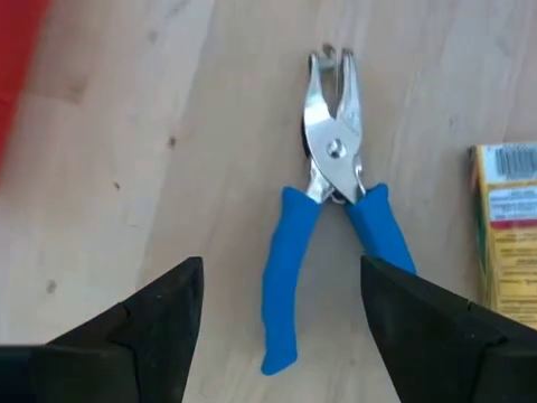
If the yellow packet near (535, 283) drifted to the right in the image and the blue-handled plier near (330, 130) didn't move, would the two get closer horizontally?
no
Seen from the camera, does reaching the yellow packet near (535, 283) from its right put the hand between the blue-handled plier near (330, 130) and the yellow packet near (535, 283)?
no
